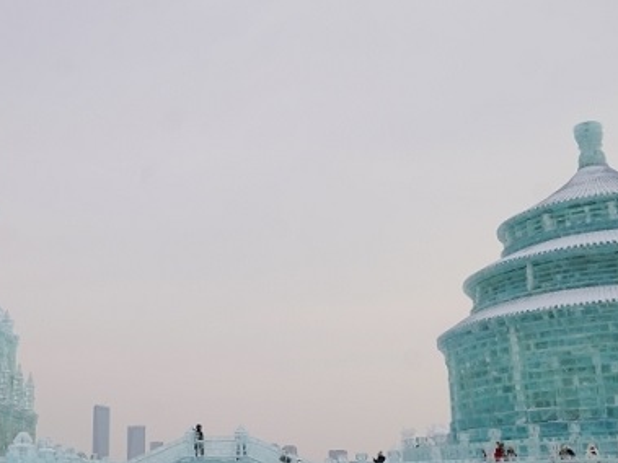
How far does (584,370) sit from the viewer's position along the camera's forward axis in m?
32.1

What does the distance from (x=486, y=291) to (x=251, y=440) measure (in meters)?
14.2

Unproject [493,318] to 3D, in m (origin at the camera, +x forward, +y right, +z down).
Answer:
(34.31, 7.64, 3.70)

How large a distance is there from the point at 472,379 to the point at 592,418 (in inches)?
225

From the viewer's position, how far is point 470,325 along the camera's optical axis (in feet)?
116

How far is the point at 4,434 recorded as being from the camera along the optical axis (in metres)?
41.7

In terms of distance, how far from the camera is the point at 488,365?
35.0 meters

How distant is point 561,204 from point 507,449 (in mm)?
13248

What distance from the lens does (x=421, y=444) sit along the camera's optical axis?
106ft

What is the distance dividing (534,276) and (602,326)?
13.6ft

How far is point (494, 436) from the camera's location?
31234 mm

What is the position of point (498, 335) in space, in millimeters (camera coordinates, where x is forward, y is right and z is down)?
(34486, 7885, 4415)

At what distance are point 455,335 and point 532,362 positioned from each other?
13.9 feet

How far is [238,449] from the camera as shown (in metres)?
30.1

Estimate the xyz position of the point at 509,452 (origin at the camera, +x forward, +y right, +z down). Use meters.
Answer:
(26.72, 6.49, 7.29)

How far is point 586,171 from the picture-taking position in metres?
39.6

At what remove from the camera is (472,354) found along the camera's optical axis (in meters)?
36.0
